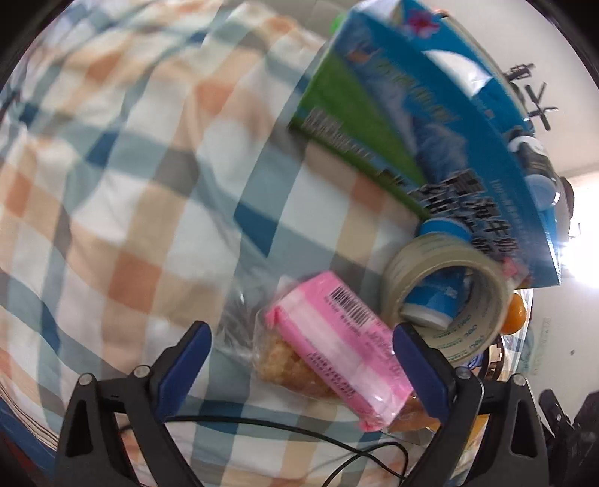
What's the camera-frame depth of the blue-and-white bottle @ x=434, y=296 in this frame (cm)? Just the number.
14.4

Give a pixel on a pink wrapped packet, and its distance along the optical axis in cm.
x=336, y=352, 10.5 cm

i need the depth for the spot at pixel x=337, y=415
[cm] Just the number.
14.2

